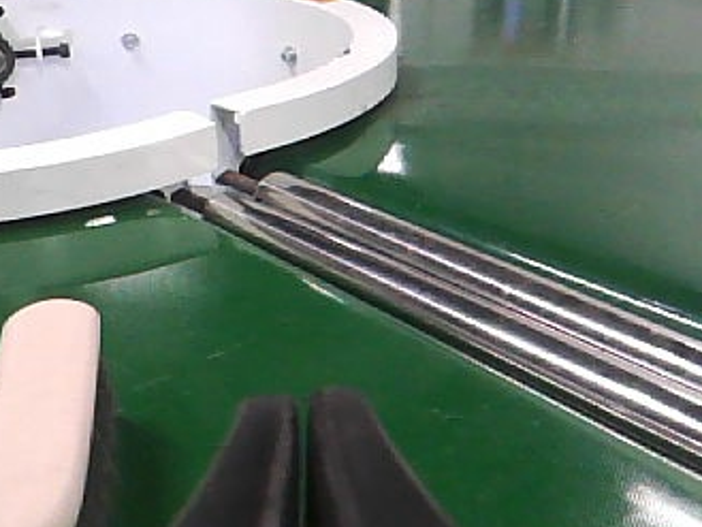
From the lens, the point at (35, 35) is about 44 inches away.
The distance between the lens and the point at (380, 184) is 27 inches.
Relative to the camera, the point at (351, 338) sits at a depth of 20 inches.
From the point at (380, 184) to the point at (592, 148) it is 6 inches.
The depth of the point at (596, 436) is 17 inches.
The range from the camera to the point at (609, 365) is 19 inches.
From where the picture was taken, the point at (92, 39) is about 45 inches away.
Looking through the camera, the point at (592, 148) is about 29 inches away.
